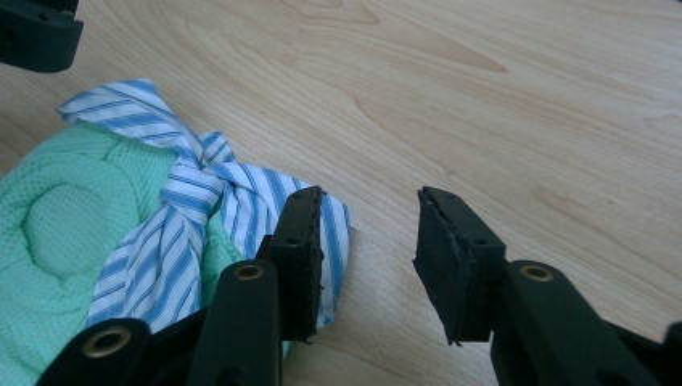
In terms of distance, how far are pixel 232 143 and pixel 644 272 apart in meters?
0.180

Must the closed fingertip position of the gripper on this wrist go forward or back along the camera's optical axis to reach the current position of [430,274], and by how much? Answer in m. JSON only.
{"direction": "back", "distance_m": 0.019}

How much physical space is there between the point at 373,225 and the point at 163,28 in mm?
171

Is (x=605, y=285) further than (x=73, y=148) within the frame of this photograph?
No

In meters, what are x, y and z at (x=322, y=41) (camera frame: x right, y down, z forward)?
(-0.010, -0.082, 0.188)

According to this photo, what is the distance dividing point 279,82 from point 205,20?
0.224 ft

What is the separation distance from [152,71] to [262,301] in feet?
0.596

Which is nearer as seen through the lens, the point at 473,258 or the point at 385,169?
the point at 473,258

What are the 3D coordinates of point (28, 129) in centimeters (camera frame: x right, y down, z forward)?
(-16.8, -3.4, 18.6)

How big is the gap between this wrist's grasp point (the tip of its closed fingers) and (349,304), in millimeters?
46

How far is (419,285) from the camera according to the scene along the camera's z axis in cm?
13.8

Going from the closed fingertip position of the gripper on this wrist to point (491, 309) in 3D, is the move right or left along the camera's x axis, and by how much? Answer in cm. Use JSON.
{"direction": "right", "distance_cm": 2.3}

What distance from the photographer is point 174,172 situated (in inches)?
5.50

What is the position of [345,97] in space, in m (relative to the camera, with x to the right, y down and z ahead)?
(0.002, -0.047, 0.173)

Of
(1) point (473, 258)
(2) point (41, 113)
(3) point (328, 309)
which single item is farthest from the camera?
(2) point (41, 113)

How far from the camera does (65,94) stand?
193 mm

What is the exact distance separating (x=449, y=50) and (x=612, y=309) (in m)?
0.134

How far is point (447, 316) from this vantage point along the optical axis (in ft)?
0.266

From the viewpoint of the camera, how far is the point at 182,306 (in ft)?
0.386

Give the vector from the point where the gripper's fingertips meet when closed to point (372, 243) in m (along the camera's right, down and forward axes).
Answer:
(0.004, 0.015, 0.033)

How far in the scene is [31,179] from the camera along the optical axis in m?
0.156

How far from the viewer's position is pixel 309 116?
0.171 metres

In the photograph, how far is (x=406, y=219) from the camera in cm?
14.8

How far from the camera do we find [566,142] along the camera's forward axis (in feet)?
0.503

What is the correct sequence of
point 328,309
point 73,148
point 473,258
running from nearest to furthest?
point 473,258
point 328,309
point 73,148

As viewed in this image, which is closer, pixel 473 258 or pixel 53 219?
pixel 473 258

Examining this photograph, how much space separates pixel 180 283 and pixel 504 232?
0.126 m
